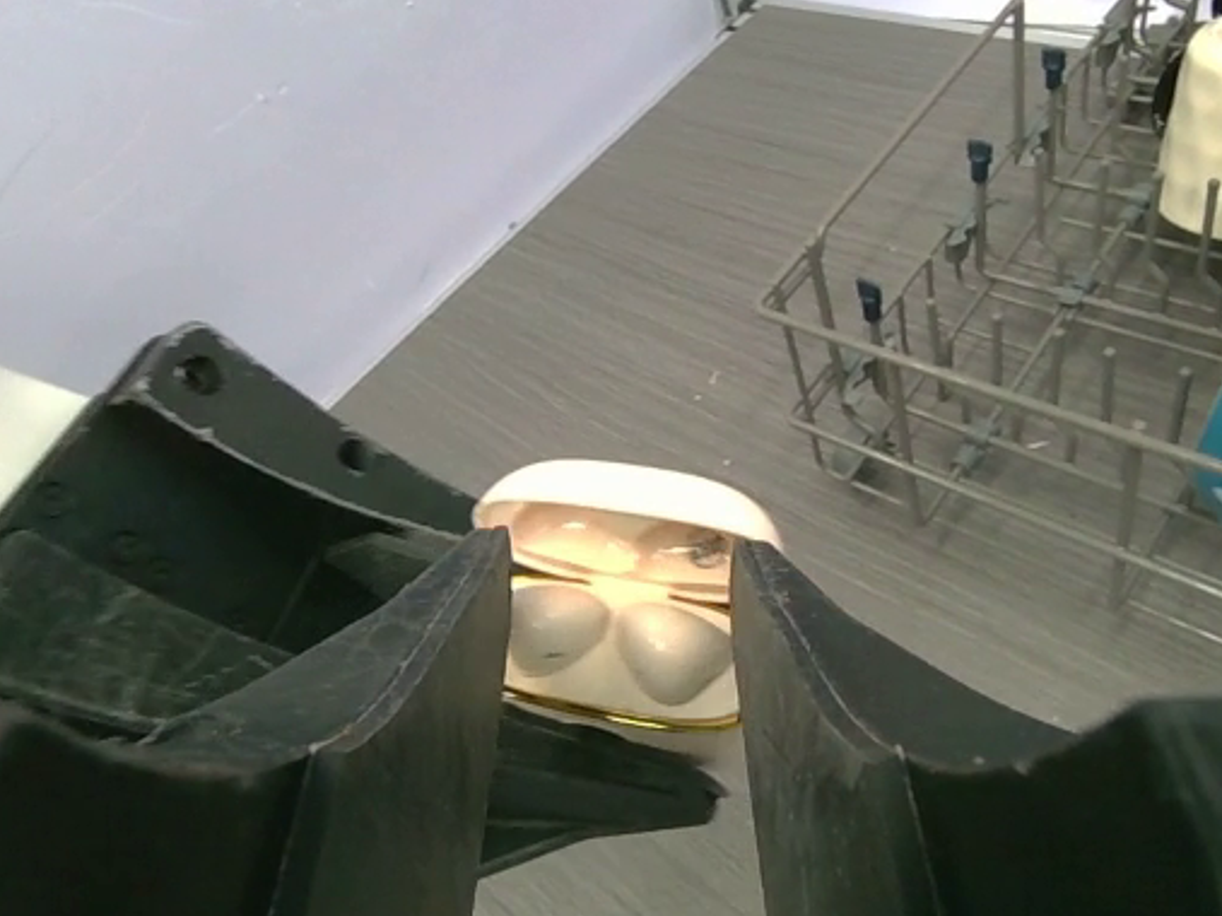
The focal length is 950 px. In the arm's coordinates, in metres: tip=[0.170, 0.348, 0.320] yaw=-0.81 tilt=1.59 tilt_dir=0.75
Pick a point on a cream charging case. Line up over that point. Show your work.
Cream charging case: at (620, 599)
Where the gripper would land: (627, 585)
Error right in the image ≈ -0.002 m
Error up in the image ≈ -0.002 m
Image right, in the arm's axes = (cos(yaw), sin(yaw)) = (cos(-0.81), sin(-0.81)) = (0.689, -0.724)
Image up, in the arm's axes = (-sin(yaw), cos(yaw)) = (0.724, 0.689)
Move = error right × image right + error up × image up = -0.002 × (0.689, -0.724) + (-0.002) × (0.724, 0.689) = (-0.003, 0.000) m
Target = tip + move = (0.170, 0.348) + (-0.003, 0.000) = (0.167, 0.348) m
Distance to move = √((-0.003)² + 0.000²) = 0.003 m
Lined up to begin with (within 0.02 m)? 0.003 < 0.02, so yes
